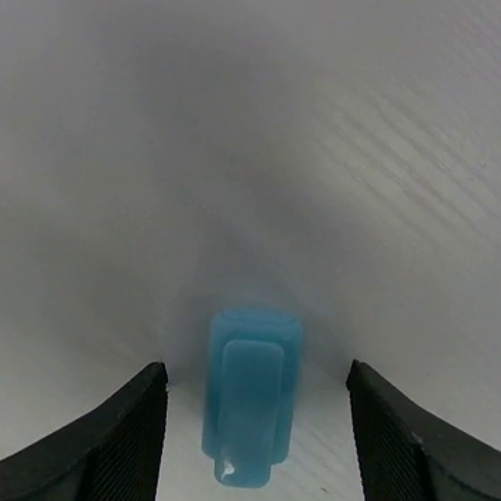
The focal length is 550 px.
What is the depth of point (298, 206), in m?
0.14
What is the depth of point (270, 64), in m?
0.13
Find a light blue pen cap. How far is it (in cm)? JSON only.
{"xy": [256, 345], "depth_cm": 13.3}
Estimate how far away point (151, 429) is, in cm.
12.4
